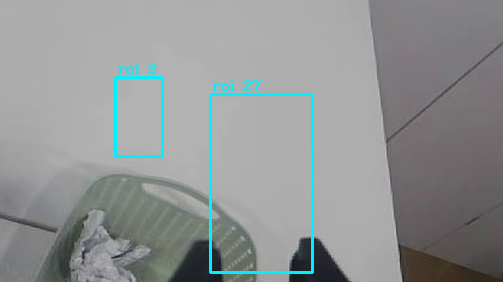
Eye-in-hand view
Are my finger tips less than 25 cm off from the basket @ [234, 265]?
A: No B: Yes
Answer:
A
